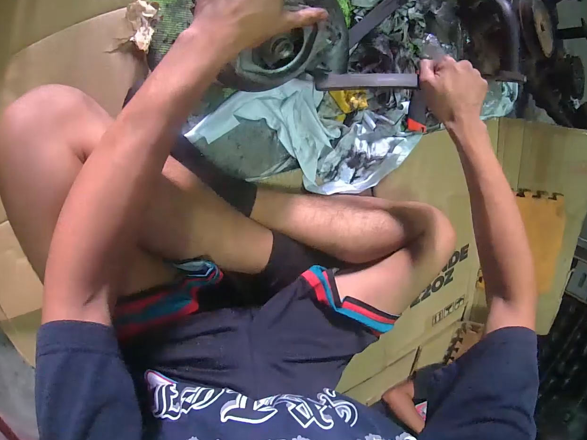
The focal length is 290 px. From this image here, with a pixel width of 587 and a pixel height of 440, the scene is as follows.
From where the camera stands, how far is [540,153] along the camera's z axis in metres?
0.607

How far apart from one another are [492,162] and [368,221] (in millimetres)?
212

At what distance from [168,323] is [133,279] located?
96mm

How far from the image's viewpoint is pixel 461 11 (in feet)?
1.460

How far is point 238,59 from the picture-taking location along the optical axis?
0.285m

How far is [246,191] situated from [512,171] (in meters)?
0.753

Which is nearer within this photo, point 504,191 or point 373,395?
point 504,191

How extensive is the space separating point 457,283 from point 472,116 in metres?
0.712

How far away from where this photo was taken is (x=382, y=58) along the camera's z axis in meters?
0.418

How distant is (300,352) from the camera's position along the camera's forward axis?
39.7cm

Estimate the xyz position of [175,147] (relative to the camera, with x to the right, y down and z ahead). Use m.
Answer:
(-0.157, -0.093, 0.350)

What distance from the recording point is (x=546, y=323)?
77.3 centimetres

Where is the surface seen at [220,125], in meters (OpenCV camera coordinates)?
(-0.115, -0.143, 0.421)

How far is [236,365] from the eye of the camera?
347 mm

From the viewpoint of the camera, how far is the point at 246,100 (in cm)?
40.4

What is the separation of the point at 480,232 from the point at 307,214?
0.250 metres

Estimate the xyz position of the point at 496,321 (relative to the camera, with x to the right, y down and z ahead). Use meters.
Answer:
(0.229, 0.122, 0.260)

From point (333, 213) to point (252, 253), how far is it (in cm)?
13.9

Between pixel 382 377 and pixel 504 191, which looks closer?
pixel 504 191

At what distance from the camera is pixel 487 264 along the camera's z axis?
31.4 cm
